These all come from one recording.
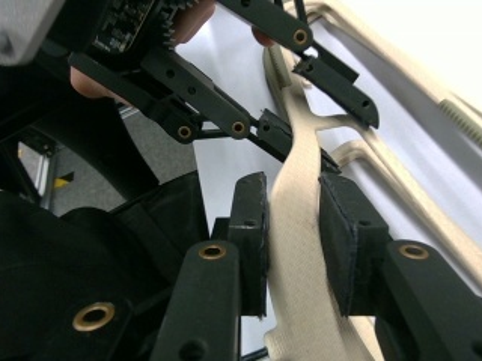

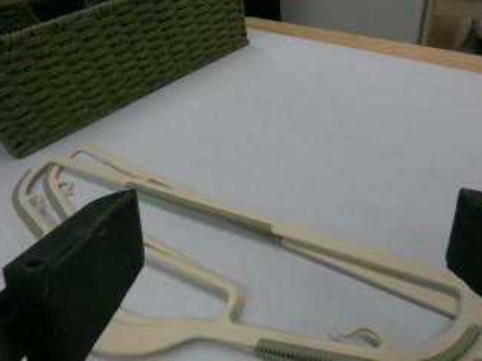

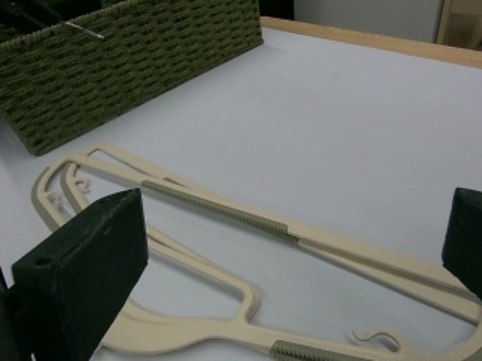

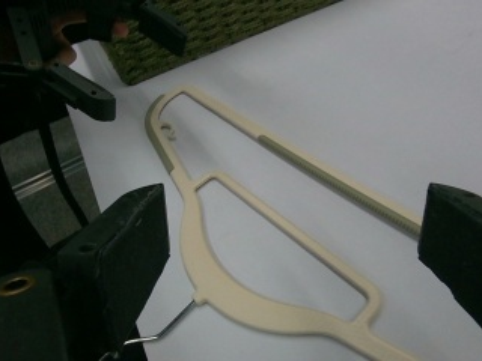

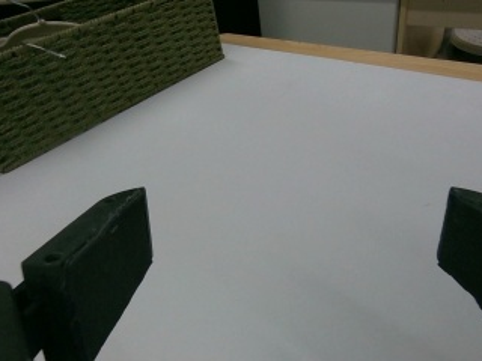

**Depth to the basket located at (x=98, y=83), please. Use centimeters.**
44.7

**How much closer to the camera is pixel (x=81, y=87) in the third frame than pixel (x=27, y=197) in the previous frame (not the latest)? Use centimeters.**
86.5

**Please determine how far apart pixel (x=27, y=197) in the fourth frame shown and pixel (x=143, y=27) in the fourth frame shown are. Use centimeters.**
122.8

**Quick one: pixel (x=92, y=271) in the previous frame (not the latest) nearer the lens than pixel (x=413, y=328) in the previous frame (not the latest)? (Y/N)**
Y.

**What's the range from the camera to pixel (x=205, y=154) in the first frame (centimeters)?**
22.0

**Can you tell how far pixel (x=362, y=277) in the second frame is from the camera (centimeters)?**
20.6

